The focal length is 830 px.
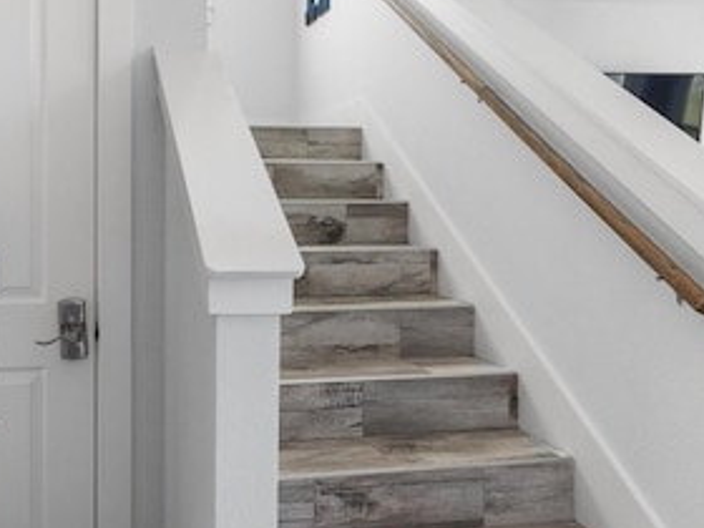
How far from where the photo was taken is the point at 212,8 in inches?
188

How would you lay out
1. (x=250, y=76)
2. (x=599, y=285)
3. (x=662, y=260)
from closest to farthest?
(x=662, y=260) < (x=599, y=285) < (x=250, y=76)

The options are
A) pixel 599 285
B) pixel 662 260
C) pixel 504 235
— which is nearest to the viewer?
pixel 662 260

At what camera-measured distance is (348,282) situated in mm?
3088

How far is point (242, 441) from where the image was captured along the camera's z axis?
1.58 meters

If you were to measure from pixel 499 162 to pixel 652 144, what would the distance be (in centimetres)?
72

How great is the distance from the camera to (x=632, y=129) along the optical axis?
2162 mm

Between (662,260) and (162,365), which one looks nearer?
(662,260)

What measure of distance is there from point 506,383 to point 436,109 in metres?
1.09

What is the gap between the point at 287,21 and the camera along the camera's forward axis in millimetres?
4997

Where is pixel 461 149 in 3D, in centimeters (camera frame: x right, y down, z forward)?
(37, -41, 302)

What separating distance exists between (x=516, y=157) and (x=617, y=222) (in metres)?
0.65

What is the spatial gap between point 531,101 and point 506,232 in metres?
0.49

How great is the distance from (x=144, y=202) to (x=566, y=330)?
1.28m

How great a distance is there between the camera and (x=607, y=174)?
2172mm

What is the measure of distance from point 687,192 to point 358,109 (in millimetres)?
2258

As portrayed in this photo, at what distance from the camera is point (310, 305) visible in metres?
2.85

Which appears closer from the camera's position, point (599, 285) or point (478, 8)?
point (599, 285)

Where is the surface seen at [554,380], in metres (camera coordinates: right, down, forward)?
(0.57, 0.33, 2.57)

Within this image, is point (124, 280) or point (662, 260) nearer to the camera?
point (662, 260)

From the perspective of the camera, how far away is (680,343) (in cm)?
209

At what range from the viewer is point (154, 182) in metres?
2.42

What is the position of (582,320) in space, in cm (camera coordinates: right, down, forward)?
(62, 15, 245)
